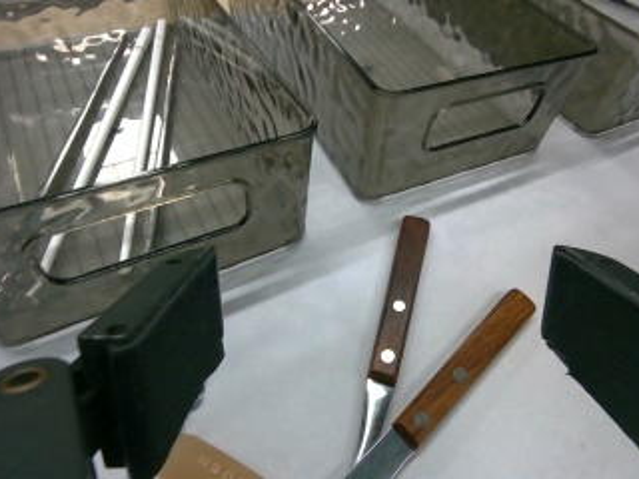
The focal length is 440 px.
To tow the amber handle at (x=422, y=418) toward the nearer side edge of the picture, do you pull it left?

No.

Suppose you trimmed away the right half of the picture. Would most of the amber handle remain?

No.

